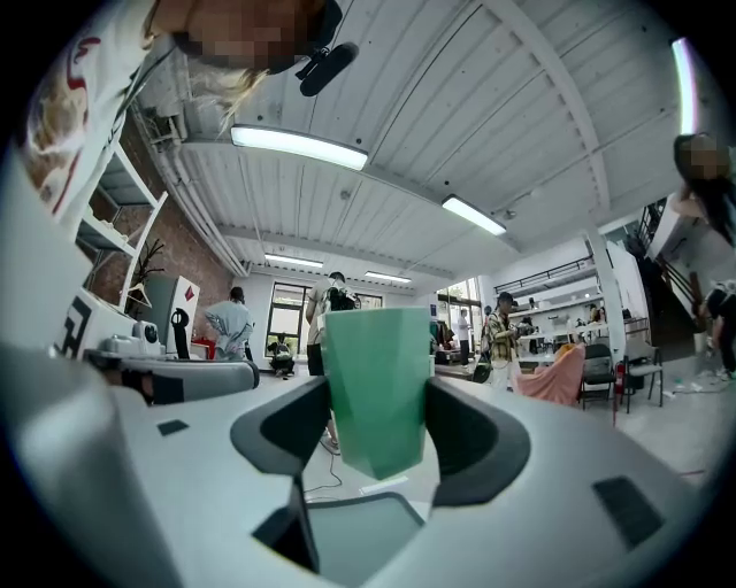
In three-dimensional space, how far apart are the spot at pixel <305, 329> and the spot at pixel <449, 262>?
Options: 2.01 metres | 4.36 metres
4.36 metres

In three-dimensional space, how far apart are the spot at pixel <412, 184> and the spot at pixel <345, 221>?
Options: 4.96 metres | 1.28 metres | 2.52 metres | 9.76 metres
1.28 metres

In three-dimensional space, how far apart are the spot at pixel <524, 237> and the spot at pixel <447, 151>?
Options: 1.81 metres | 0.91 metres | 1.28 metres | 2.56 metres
2.56 metres

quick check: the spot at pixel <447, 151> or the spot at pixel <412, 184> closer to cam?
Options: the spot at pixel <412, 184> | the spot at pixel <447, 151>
the spot at pixel <447, 151>

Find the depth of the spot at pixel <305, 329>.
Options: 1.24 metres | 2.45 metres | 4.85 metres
4.85 metres

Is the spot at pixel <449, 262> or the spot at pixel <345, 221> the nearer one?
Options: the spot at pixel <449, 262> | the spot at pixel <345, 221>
the spot at pixel <345, 221>

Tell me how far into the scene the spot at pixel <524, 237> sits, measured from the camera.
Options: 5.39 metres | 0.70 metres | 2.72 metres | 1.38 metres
2.72 metres

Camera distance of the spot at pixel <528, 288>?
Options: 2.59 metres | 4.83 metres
2.59 metres

